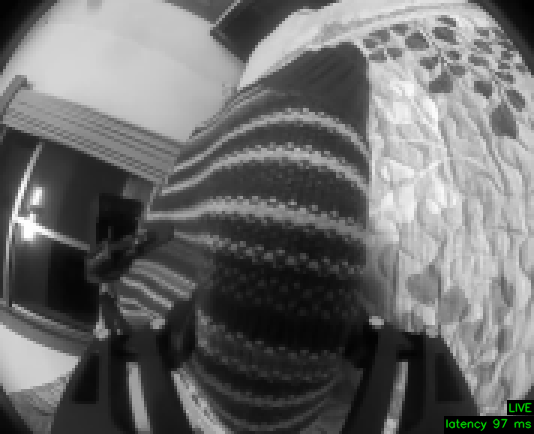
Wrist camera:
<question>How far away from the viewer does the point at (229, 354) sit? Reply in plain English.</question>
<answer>The estimated depth of the point at (229, 354) from the camera is 0.071 m.</answer>
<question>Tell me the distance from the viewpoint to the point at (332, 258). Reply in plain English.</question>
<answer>The distance between the lens and the point at (332, 258) is 0.070 m.</answer>
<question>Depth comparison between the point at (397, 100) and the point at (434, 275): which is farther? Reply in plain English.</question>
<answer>Between the point at (434, 275) and the point at (397, 100), the one that lies farther from the camera is the point at (397, 100).</answer>
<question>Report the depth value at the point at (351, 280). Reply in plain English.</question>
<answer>The camera is separated from the point at (351, 280) by 0.073 m.</answer>
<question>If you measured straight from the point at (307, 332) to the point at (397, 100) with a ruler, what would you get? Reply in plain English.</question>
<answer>The Euclidean distance from the point at (307, 332) to the point at (397, 100) measures 0.194 m.</answer>
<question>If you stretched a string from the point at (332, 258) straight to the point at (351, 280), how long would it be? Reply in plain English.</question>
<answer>In the real scene, the point at (332, 258) and the point at (351, 280) are separated by 0.013 m, point to point.</answer>
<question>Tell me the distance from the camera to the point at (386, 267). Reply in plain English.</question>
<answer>From the viewpoint of this photo, the point at (386, 267) is 0.122 m away.</answer>
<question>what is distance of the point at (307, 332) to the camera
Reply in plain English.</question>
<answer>The picture puts the point at (307, 332) at a depth of 0.068 m.</answer>
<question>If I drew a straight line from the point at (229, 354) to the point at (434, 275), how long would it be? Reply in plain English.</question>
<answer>The vector from the point at (229, 354) to the point at (434, 275) has a length of 0.124 m.</answer>
